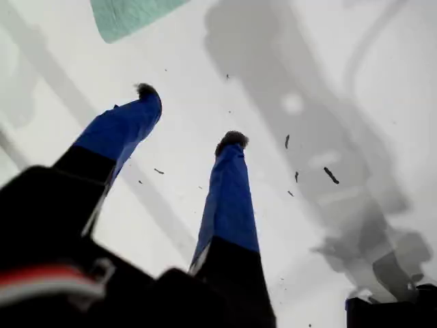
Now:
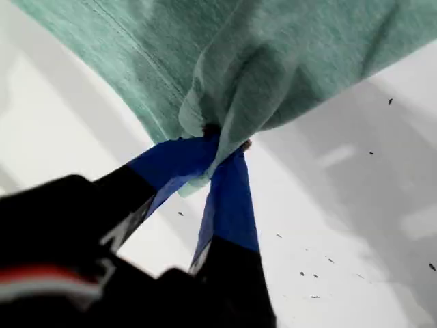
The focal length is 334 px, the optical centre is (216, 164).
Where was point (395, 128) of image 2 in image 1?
[248, 82]
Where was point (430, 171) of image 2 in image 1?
[276, 109]
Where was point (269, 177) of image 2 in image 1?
[192, 133]
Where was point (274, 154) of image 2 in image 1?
[191, 114]
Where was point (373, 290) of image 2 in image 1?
[280, 226]
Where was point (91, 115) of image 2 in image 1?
[81, 105]
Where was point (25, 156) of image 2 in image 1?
[39, 148]
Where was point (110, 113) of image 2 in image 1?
[93, 101]
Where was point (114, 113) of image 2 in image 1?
[95, 100]
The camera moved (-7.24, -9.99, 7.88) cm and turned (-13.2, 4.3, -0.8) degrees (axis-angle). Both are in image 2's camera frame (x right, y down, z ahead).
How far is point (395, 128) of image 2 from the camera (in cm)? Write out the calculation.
Match in image 1: (248, 82)
Lens distortion: small
Without the rotation = (248, 82) rotated by (13.2, -4.3, 0.8) degrees = (226, -5)
Parallax in x = 226 − 395 = -169 px
Pixels from centre = 226 − 216 = 10 px
Depth = (focal length × move right − pixels from centre × move ahead) / parallax = (334 × (-7.24) − 10 × 7.88) / (-169) = (-2418.16 − 78.8) / (-169) = -2496.96 / (-169) = 14.8 cm
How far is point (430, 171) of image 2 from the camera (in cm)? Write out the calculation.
Match in image 1: (276, 109)
Lens distortion: small
Without the rotation = (276, 109) rotated by (13.2, -4.3, 0.8) degrees = (255, 27)
Parallax in x = 255 − 430 = -175 px
Pixels from centre = 255 − 216 = 39 px
Depth = (focal length × move right − pixels from centre × move ahead) / parallax = (334 × (-7.24) − 39 × 7.88) / (-175) = (-2418.16 − 307.32) / (-175) = -2725.48 / (-175) = 15.6 cm
